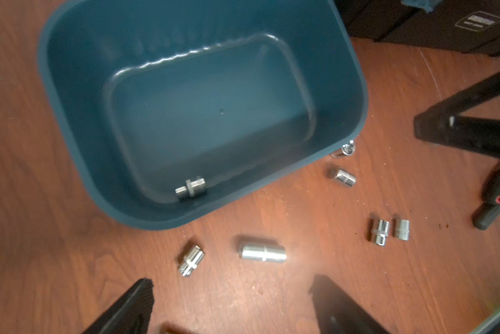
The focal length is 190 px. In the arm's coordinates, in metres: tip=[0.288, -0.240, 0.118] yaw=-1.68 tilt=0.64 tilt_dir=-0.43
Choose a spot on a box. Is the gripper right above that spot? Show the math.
Box: pixel (191, 190)
Spot straight below the gripper: (212, 238)
Gap right in the image ≈ -0.023 m
Gap up in the image ≈ 0.047 m
Image right, in the arm's axes = (cos(yaw), sin(yaw)) = (cos(-1.68), sin(-1.68)) = (-0.109, -0.994)
Image up, in the arm's axes = (-sin(yaw), cos(yaw)) = (0.994, -0.109)
Move = gap right * image right + gap up * image up = -0.023 * (-0.109, -0.994) + 0.047 * (0.994, -0.109) = (0.049, 0.018) m
Goal = tip + move = (0.288, -0.240) + (0.049, 0.018) = (0.337, -0.222) m
Distance to move = sqrt(0.049^2 + 0.018^2) = 0.052 m
Lined up (within 0.02 m)? 0.052 >= 0.02, so no
